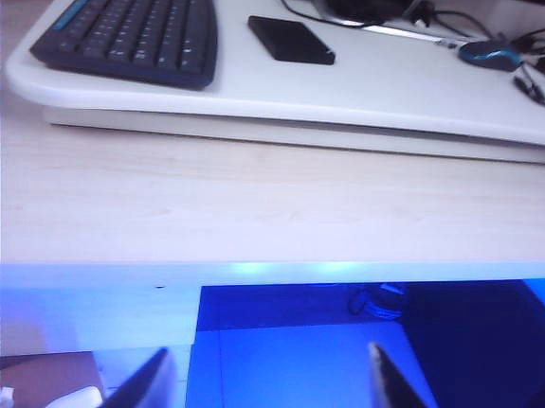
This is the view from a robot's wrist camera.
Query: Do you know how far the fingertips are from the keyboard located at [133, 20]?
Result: 42.5 centimeters away.
